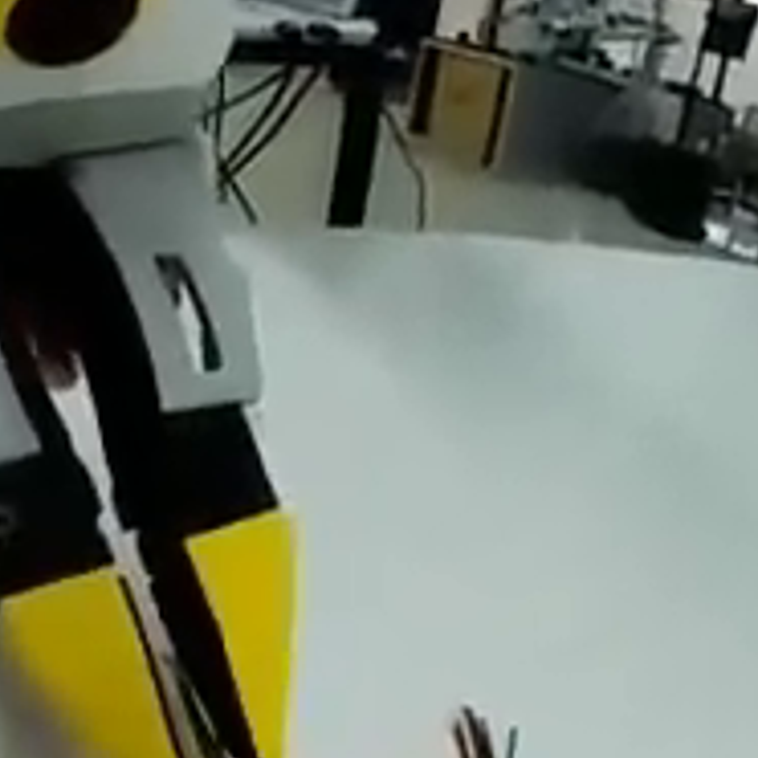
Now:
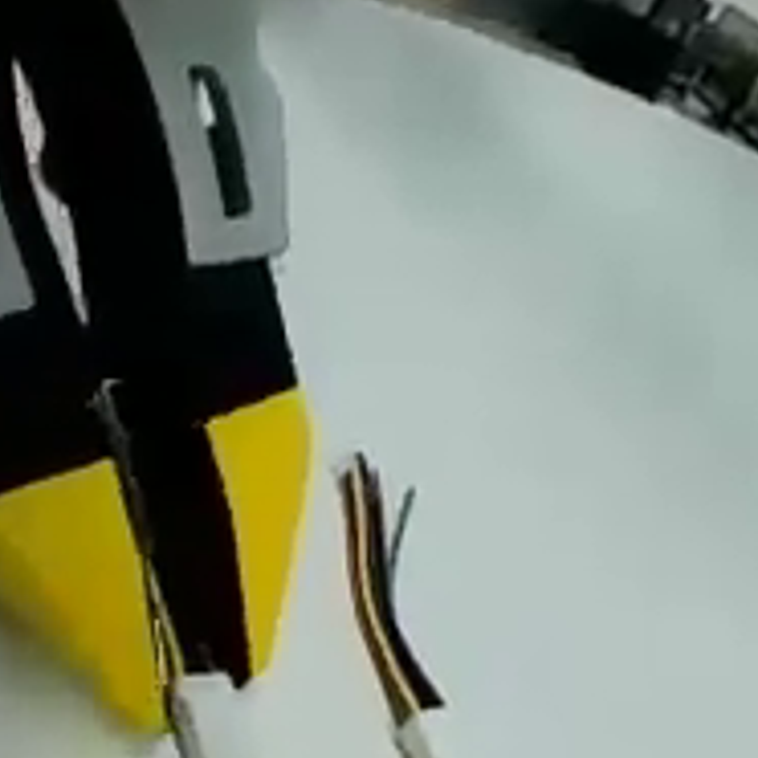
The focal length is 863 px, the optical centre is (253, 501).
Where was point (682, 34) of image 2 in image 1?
[713, 149]
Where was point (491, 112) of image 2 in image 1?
[541, 321]
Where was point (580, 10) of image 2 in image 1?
[614, 150]
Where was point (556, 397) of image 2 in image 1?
[632, 603]
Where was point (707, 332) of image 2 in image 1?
out of view
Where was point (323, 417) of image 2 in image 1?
[430, 674]
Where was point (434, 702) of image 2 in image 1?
out of view
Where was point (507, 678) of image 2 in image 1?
out of view
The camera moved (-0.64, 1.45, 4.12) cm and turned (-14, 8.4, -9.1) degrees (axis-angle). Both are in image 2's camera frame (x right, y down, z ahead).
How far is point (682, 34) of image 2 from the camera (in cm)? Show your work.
Match in image 1: (713, 149)
Lens distortion: too large to triangulate
Depth ≈ 393.1 cm
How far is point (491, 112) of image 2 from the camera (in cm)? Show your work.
Match in image 1: (541, 321)
Lens distortion: too large to triangulate
Depth ≈ 44.8 cm
